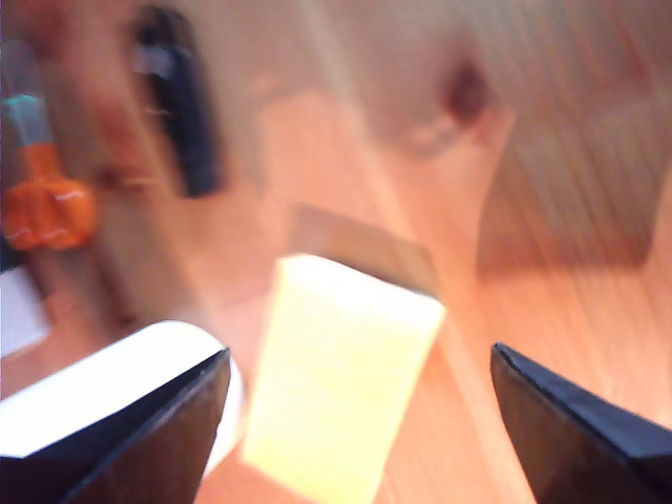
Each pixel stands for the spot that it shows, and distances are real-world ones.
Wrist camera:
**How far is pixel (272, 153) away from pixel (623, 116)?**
approximately 0.113 meters

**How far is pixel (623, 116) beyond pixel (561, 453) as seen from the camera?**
approximately 0.032 meters

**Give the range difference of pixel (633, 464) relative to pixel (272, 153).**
approximately -0.101 meters

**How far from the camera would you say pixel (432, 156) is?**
approximately 0.152 meters

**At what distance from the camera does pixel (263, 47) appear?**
approximately 0.167 meters

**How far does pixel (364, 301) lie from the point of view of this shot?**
approximately 0.150 meters

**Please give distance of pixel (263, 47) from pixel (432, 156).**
approximately 0.072 meters

